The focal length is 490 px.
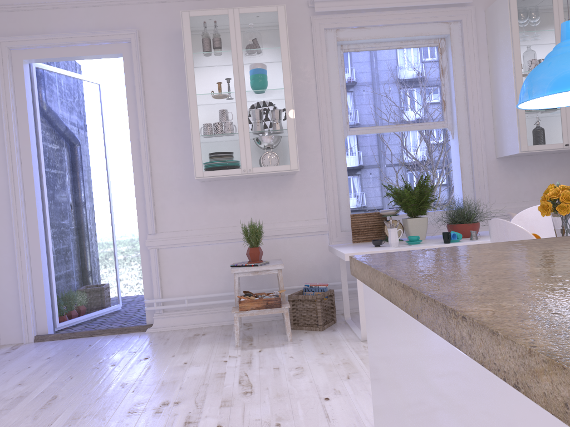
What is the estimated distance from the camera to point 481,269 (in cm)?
83

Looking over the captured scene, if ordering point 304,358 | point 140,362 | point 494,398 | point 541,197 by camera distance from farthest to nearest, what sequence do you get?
point 140,362 → point 304,358 → point 541,197 → point 494,398

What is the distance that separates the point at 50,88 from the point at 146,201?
1.49 meters

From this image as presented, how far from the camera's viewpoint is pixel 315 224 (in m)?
4.29

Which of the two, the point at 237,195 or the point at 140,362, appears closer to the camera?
the point at 140,362

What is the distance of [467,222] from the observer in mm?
3620

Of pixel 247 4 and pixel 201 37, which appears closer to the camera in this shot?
pixel 201 37

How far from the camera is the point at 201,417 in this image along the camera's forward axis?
2.35m

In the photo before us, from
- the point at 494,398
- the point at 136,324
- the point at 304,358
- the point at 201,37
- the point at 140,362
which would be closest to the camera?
the point at 494,398

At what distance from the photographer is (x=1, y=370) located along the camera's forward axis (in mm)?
3423

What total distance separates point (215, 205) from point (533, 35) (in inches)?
117

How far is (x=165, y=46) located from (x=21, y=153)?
1521mm

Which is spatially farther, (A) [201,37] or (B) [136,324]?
(B) [136,324]

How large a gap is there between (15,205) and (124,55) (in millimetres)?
1565

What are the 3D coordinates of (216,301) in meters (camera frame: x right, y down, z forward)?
(-0.58, 0.75, 4.19)

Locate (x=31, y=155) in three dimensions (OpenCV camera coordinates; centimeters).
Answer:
(-215, -49, 419)

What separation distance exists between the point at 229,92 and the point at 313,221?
1.30 meters

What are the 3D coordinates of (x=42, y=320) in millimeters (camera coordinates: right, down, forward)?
(-2074, 915, 4214)

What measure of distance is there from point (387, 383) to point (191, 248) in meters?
3.48

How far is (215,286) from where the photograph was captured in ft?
14.0

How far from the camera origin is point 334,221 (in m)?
4.30

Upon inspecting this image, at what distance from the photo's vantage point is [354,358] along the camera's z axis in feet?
9.95

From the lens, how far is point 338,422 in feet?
7.15
